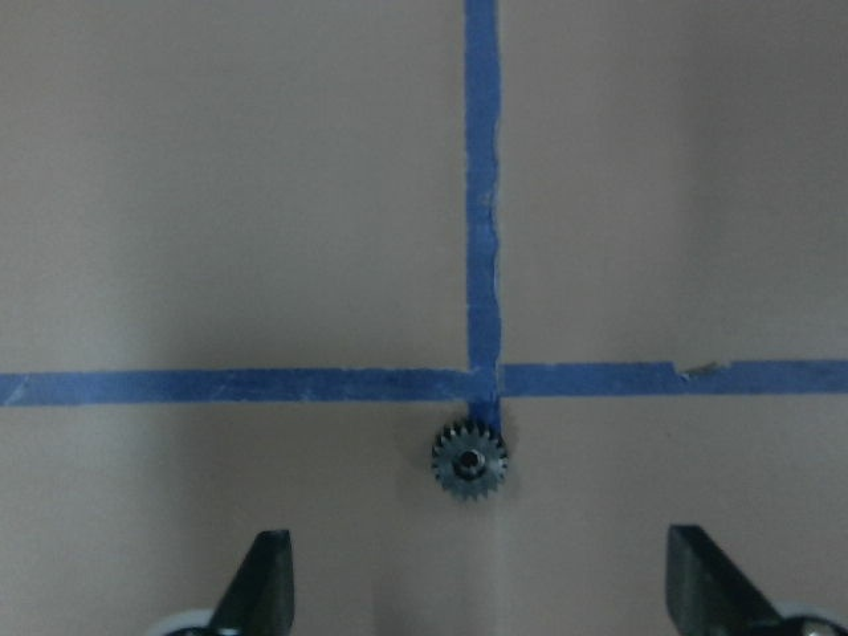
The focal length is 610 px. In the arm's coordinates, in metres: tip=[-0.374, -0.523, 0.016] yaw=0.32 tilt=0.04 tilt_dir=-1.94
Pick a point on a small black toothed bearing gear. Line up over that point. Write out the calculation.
Small black toothed bearing gear: pixel (469, 451)
Where the gripper would land: (470, 499)
Error right in the picture ≈ -0.001 m
Error up in the picture ≈ 0.017 m
Picture right, in the arm's axes = (cos(yaw), sin(yaw)) = (cos(0.32), sin(0.32)) = (0.949, 0.315)
Picture up, in the arm's axes = (-sin(yaw), cos(yaw)) = (-0.315, 0.949)
Move = error right × picture right + error up × picture up = -0.001 × (0.949, 0.315) + 0.017 × (-0.315, 0.949) = (-0.006, 0.016) m
New position = tip + move = (-0.374, -0.523) + (-0.006, 0.016) = (-0.380, -0.507) m
Distance to move = √((-0.006)² + 0.016²) = 0.017 m
Already lined up (within 0.02 m)? 0.017 < 0.02, so yes
